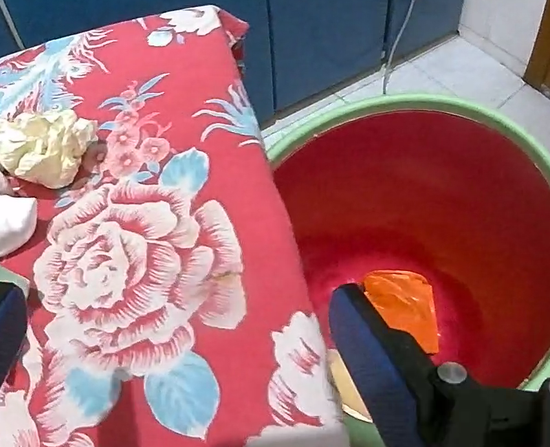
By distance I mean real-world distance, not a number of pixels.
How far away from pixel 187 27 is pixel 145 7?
1.182 ft

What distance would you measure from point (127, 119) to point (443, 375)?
25.4 centimetres

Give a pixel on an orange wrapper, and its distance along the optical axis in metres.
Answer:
(401, 302), 0.448 metres

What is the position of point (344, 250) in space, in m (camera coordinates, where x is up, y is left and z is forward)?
(-0.030, -0.078, 0.463)

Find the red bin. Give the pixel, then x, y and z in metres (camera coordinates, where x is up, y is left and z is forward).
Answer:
[460,220], at (-0.001, -0.175, 0.371)

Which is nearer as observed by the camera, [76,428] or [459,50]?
[76,428]

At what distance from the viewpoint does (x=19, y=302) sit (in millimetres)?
99

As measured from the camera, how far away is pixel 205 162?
24.3cm

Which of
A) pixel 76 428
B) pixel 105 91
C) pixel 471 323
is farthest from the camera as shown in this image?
pixel 471 323

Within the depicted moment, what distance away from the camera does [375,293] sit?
457 millimetres

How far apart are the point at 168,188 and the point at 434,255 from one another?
0.317m

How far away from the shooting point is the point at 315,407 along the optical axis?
0.168 metres

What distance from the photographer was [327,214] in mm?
402

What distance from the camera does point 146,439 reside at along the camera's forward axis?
15.9cm

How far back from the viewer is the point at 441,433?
68 millimetres

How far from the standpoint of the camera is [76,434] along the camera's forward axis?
0.158 meters

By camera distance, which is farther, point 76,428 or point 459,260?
point 459,260

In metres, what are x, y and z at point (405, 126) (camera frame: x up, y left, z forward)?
(0.073, -0.106, 0.318)

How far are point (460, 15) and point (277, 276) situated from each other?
4.445 ft
